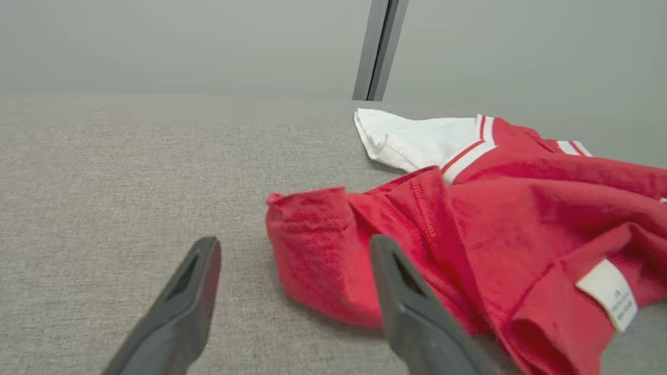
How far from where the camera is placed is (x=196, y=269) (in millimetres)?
89

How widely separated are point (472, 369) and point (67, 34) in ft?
2.176

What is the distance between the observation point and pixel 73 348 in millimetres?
149

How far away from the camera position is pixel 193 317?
77mm

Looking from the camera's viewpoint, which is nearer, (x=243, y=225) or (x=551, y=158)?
(x=243, y=225)

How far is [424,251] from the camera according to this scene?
0.636 feet

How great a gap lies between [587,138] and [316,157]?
0.337 metres

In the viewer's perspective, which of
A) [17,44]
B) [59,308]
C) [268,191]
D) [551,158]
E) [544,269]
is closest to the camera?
[59,308]

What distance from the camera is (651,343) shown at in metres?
0.205

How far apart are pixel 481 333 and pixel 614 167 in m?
0.183

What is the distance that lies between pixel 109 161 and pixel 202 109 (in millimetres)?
116

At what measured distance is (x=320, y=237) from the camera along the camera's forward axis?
16.2 centimetres

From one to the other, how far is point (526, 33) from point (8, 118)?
2.580 feet

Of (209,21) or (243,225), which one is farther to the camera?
(209,21)

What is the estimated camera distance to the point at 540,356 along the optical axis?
0.165 m

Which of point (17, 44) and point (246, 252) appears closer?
point (246, 252)

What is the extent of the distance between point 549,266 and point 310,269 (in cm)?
12.8

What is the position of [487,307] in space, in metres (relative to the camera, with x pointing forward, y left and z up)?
(0.169, -0.066, -0.052)

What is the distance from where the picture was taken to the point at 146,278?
0.595ft

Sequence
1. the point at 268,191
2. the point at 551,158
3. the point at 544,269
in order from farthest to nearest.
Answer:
the point at 551,158
the point at 268,191
the point at 544,269

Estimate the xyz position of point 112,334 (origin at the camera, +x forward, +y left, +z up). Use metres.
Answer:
(0.156, 0.097, -0.065)

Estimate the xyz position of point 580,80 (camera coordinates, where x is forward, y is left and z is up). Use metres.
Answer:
(0.806, -0.499, 0.217)

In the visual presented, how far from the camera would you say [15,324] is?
0.496ft
